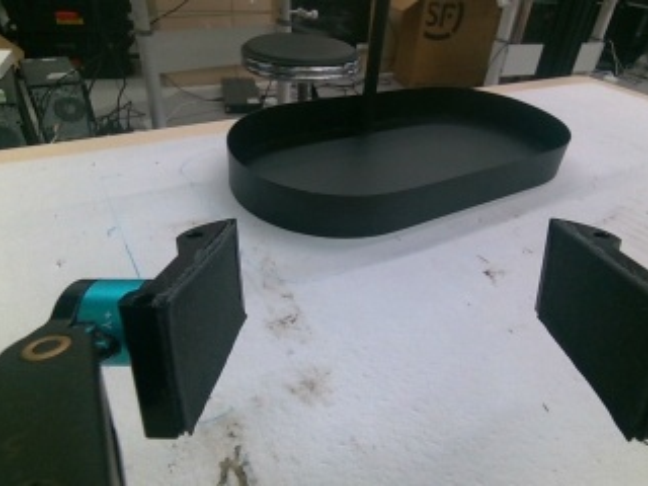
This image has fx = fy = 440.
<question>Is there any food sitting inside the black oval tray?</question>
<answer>No, there isn't</answer>
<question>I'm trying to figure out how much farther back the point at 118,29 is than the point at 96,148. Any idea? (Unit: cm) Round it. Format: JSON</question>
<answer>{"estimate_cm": 194}</answer>
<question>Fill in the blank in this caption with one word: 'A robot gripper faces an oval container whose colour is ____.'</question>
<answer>Black</answer>
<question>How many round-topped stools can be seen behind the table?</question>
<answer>One stool</answer>
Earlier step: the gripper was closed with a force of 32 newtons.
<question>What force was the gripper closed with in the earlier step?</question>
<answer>32 newtons</answer>
